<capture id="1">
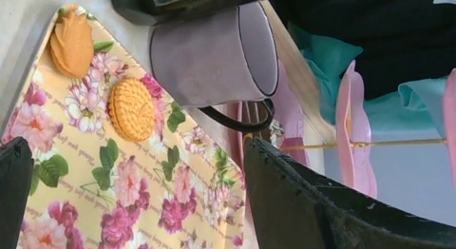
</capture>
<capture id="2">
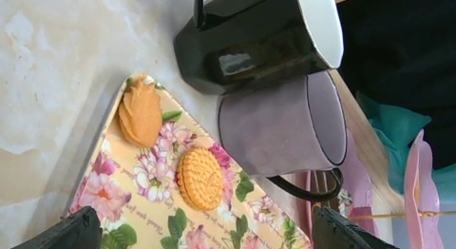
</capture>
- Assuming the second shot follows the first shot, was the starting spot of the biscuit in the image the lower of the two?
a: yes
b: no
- b
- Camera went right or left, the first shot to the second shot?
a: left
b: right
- a
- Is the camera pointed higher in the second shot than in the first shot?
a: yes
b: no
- a
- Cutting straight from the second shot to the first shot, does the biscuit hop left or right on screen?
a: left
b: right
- a
